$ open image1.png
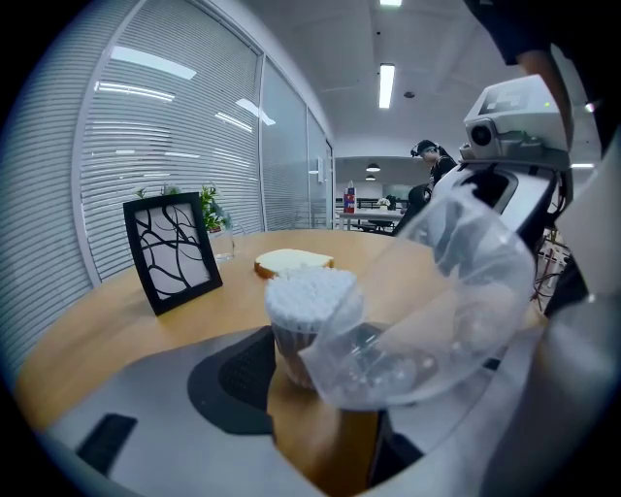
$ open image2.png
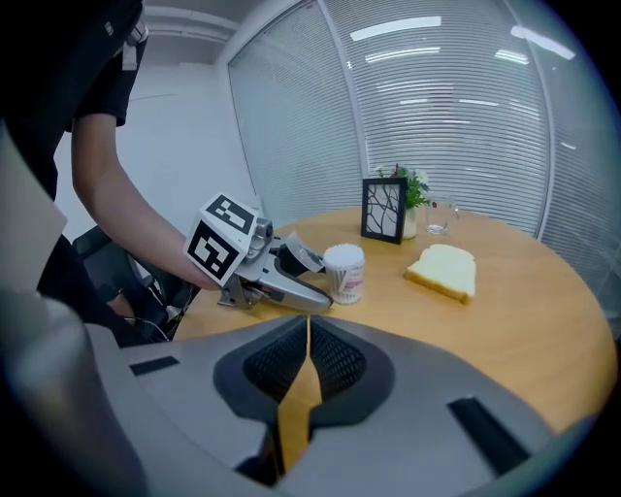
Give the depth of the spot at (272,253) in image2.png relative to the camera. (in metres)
0.216m.
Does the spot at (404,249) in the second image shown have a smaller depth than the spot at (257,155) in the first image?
Yes.
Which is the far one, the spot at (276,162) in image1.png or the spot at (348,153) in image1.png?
The spot at (348,153) in image1.png.
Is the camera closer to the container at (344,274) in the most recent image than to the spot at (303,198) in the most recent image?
Yes.
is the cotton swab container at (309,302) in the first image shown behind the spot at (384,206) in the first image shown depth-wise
No.
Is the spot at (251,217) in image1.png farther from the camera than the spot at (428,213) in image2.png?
Yes.
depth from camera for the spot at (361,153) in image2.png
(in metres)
0.715m.
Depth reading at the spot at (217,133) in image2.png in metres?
1.036m.
